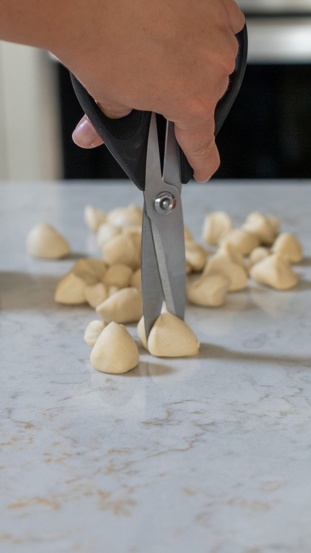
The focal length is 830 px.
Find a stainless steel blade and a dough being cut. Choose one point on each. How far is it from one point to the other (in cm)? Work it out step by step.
Stainless steel blade: pixel (165, 229), depth ≈ 49.3 cm
Dough being cut: pixel (171, 338), depth ≈ 49.0 cm
Difference across the image ≈ 6.4 cm
Depth difference = 49.3 - 49.0 = 0.3 cm
Straight-line distance = √(difference across the image² + depth difference²) = √(6.4² + 0.3²) = 6.4 cm
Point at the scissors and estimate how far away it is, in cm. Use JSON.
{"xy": [159, 188], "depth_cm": 48.4}
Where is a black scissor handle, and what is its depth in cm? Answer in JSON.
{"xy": [138, 124], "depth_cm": 46.2}
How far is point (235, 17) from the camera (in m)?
0.44
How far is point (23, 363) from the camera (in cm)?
48.9
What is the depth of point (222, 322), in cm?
55.4
